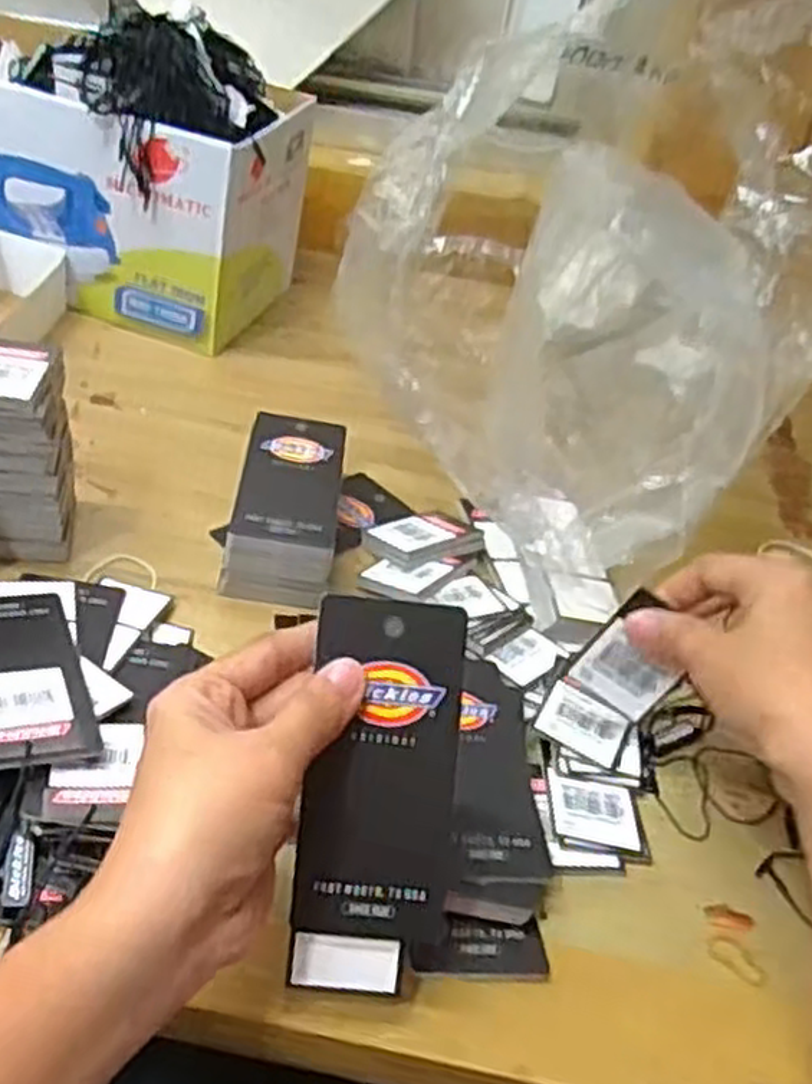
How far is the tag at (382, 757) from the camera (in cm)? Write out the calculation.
Edges: (395, 601), (364, 938)
Physical size ≈ 11.0 cm
Size in the image = √((395 − 364)² + (938 − 601)²) = 338 px
Focal length ≈ 990 px
Distance from the camera = focal length × physical size / size in the image = 990 × 11.0 / 338 = 32.2 cm
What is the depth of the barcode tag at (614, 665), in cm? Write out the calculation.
Edges: (661, 601), (580, 691)
Physical size ≈ 4.9 cm
Size in the image = √((661 − 580)² + (691 − 601)²) = 121 px
Distance from the camera = focal length × physical size / size in the image = 990 × 4.9 / 121 = 40.1 cm
